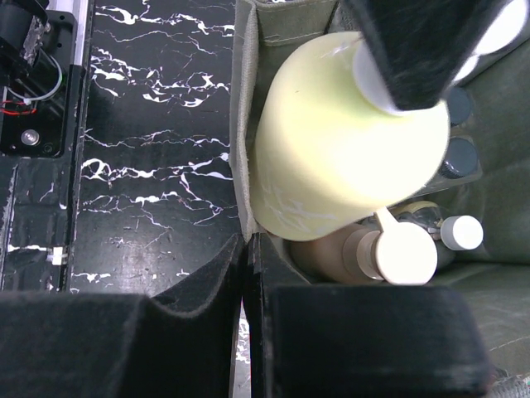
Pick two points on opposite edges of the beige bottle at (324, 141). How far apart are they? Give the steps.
Actual size ≈ 6.7 cm
Edges: (268, 96), (399, 201)
Size in the image = √((399 - 268)² + (201 - 96)²) = 168 px
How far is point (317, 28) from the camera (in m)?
0.17
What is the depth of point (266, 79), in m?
0.17
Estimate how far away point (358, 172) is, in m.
0.12
